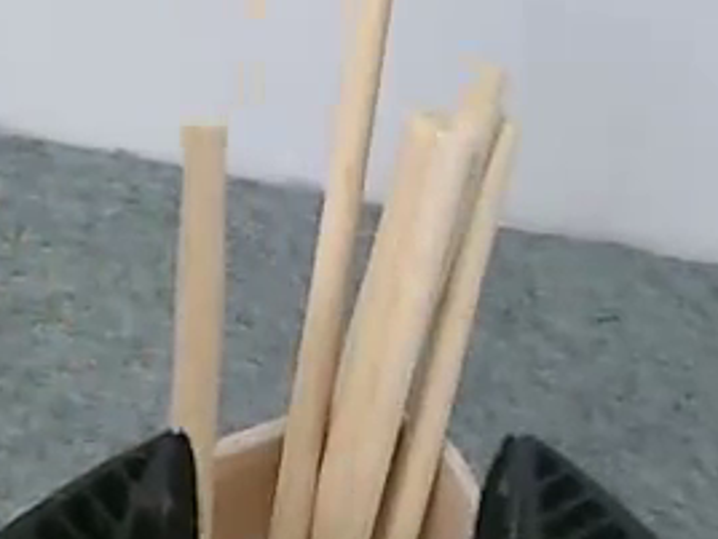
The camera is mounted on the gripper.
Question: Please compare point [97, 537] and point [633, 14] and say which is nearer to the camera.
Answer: point [97, 537]

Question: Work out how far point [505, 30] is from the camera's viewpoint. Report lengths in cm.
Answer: approximately 42 centimetres

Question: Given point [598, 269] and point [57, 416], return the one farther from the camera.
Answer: point [598, 269]

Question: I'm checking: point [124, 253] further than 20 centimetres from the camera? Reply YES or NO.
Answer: YES

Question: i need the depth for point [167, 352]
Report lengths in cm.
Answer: approximately 39 centimetres

